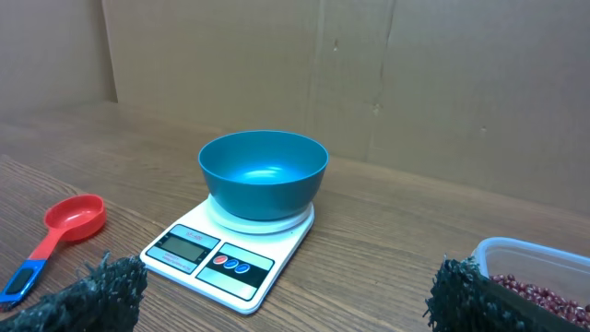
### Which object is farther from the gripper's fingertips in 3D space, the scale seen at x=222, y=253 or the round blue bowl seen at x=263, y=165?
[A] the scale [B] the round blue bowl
[B]

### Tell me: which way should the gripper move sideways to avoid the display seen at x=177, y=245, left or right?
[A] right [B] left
[A]

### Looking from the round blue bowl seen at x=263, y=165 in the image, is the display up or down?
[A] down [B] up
[A]

